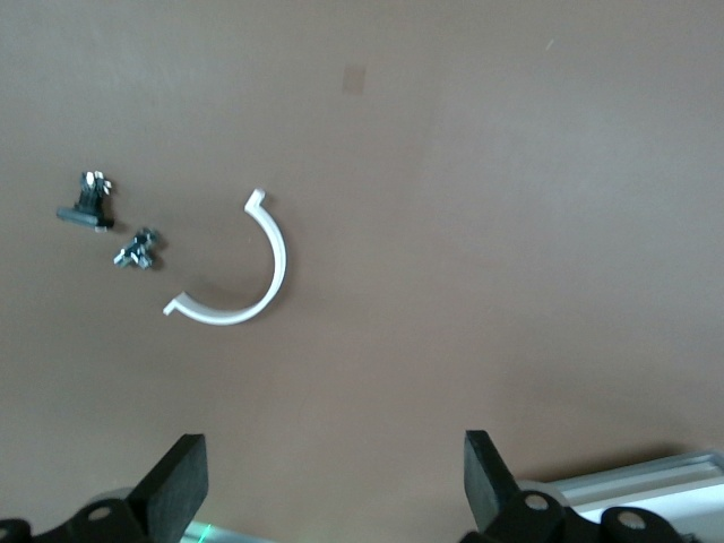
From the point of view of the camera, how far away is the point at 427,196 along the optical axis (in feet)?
1.682

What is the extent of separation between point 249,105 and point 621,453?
2.103ft

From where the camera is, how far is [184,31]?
0.485 metres

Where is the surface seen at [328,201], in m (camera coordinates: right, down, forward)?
(-0.044, -0.088, 0.520)

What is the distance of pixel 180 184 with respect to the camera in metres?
0.525

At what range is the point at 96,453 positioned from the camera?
2.026 feet

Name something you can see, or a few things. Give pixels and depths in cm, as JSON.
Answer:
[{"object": "white curved clip", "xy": [278, 259], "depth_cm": 52.7}]

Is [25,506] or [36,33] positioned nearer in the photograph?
[36,33]

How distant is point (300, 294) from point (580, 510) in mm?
419

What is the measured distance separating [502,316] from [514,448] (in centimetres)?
18.7

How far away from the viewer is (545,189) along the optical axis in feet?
1.652

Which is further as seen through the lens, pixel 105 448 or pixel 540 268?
pixel 105 448

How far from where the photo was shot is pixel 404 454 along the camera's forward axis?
59.2 cm

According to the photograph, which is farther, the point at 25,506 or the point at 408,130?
the point at 25,506

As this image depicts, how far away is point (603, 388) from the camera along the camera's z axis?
1.820 ft

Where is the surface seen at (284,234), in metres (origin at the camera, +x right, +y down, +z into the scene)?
(-0.098, -0.051, 0.532)

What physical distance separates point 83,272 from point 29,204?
0.102 meters

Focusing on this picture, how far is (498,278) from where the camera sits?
53.0cm
